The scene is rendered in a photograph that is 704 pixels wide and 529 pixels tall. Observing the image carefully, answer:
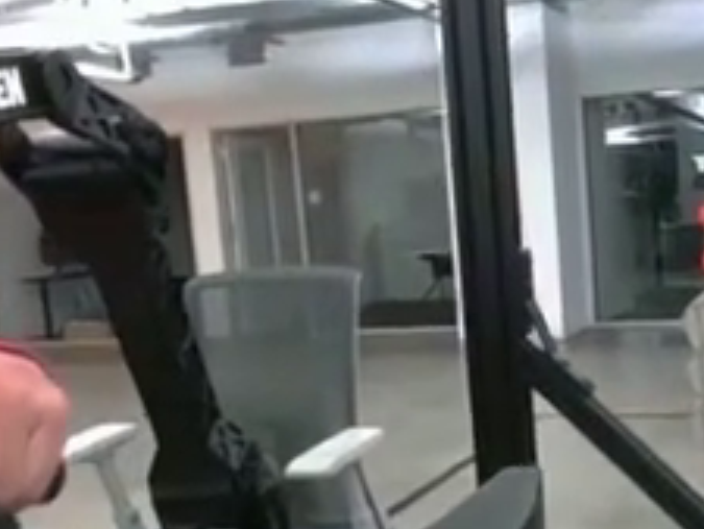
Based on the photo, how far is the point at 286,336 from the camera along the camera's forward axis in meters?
2.367

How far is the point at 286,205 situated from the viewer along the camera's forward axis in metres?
5.545

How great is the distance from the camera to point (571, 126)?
5029 mm

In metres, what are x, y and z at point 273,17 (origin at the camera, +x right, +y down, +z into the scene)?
(-0.357, -1.260, 5.517)

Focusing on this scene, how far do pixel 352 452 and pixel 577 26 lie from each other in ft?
11.700

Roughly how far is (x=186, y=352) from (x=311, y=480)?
4.464 ft

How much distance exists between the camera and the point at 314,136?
547.7 centimetres

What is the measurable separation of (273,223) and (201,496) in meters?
4.809

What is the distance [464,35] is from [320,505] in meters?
1.574

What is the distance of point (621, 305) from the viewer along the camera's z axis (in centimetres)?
498.3

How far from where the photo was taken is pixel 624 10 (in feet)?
16.060

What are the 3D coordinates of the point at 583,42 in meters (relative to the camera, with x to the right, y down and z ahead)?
(1.155, -1.113, 4.997)

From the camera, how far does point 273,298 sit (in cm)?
240.5

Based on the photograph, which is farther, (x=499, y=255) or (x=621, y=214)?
(x=621, y=214)

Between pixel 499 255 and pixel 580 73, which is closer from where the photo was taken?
pixel 499 255

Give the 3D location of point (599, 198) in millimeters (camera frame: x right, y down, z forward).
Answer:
(1240, -336, 4991)

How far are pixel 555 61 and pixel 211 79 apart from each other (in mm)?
1820

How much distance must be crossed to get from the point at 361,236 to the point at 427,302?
0.502 meters

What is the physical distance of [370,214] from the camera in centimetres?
536.8

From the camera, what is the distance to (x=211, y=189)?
5.710m
